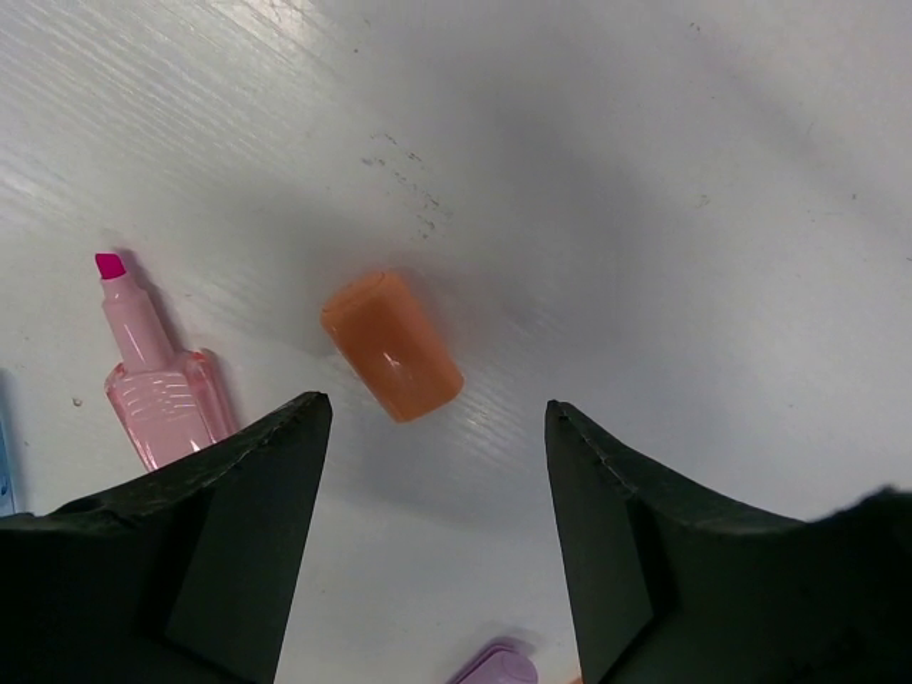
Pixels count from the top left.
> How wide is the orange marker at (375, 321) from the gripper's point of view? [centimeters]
2.3
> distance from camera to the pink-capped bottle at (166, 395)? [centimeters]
15.0
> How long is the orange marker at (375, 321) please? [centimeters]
4.1
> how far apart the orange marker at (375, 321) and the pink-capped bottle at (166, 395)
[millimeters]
61
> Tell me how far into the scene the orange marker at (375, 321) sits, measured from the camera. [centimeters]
14.2
